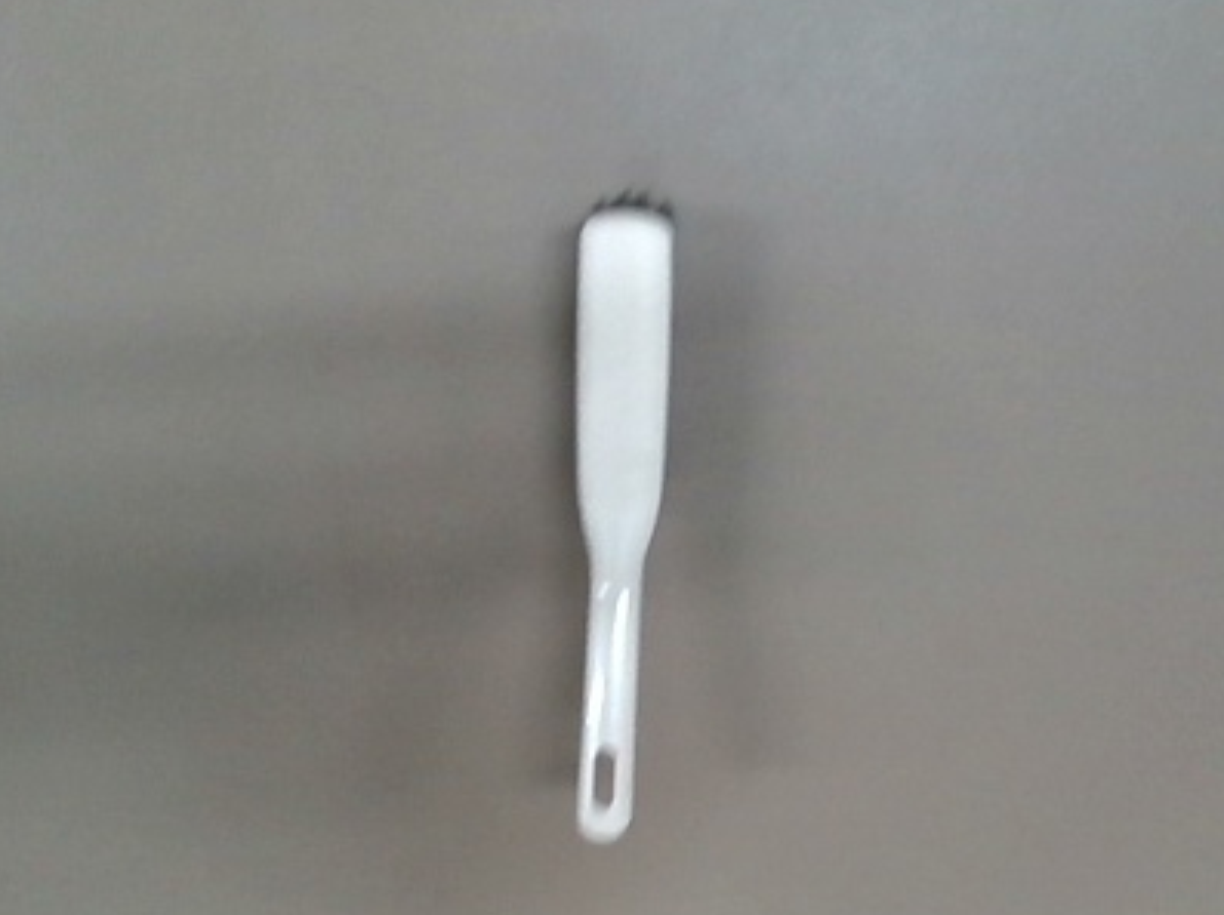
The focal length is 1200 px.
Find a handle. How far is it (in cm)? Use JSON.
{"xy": [618, 596], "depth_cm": 54.4}
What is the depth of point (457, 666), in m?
0.604
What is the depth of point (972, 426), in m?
0.571
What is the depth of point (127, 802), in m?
0.625
